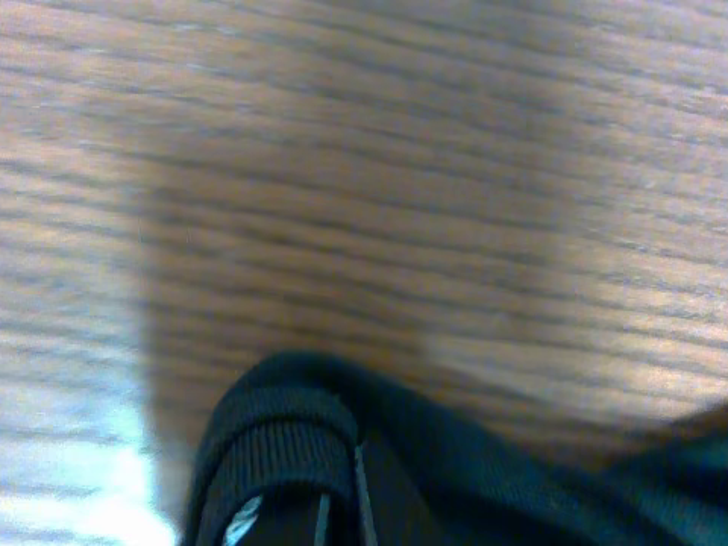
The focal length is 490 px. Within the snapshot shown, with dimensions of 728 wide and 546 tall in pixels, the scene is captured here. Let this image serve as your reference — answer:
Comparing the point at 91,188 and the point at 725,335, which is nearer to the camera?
the point at 91,188

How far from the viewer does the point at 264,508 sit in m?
0.063

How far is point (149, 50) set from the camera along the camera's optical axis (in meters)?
0.092

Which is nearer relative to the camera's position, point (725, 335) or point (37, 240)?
point (37, 240)

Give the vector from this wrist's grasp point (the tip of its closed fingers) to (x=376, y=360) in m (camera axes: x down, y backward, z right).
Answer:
(-0.016, -0.009, 0.009)

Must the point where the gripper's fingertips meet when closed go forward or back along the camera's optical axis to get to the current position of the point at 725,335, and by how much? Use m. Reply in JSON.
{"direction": "forward", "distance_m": 0.019}

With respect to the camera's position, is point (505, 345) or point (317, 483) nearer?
point (317, 483)

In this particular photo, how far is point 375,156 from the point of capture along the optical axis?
10.0 centimetres

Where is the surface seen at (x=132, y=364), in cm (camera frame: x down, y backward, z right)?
(1.9, -9.7, -4.7)

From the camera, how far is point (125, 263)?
0.312 ft

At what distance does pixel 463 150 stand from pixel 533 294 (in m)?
0.034

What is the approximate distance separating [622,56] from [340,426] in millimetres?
95

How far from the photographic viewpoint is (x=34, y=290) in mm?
93

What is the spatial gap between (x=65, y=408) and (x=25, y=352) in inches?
0.55

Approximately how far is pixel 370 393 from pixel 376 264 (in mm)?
27

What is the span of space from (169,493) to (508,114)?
0.347 ft

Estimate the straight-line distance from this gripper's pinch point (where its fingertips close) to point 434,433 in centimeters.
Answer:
2.3

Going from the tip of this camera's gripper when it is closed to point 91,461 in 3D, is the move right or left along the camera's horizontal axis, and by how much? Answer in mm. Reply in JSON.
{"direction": "left", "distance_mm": 50}

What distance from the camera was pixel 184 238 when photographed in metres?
0.096

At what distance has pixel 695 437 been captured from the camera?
0.115 metres

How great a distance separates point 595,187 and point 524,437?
56mm

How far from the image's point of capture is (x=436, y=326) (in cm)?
10.5

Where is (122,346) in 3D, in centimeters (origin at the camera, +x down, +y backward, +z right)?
(1.5, -9.6, -4.9)

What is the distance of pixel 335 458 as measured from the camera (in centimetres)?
8.2

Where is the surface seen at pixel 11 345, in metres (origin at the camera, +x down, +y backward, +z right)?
(0.014, -0.093, -0.070)
